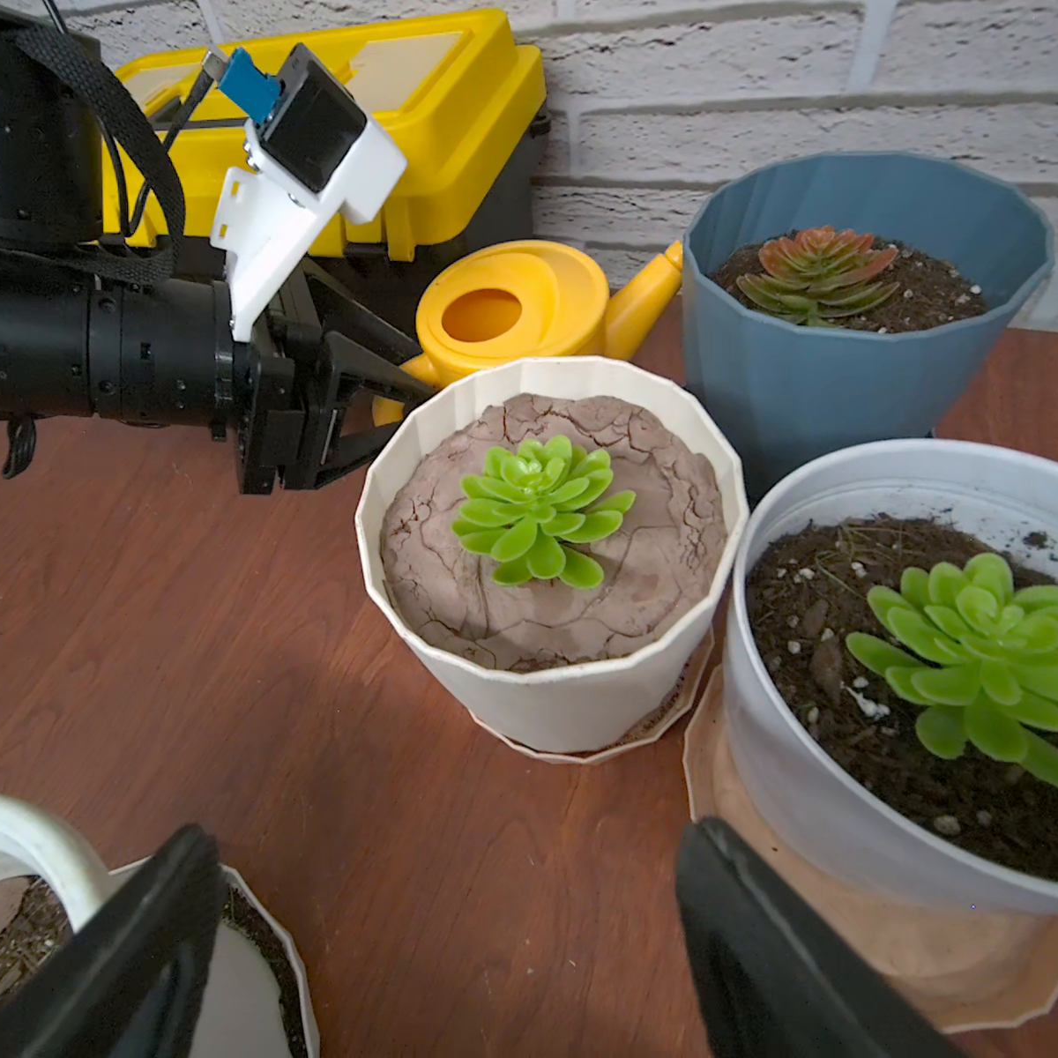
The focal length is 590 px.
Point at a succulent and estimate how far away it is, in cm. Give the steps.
Position in the image: (532, 509)
Edges: (461, 486), (608, 535)
Apparent size = sqrt((608 - 461)^2 + (535 - 486)^2) = 155 px
Real size ≈ 5.8 cm
Depth = focal length * real size / apparent size = 590 * 5.8 / 155 = 22.1 cm
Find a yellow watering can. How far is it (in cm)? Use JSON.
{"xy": [520, 299], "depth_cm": 28.9}
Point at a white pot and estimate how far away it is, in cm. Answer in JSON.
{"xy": [562, 711], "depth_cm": 20.4}
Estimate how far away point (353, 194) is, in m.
0.205
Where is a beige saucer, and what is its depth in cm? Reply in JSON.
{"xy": [985, 972], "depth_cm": 20.7}
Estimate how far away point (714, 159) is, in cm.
41.8
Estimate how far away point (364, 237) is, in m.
0.324
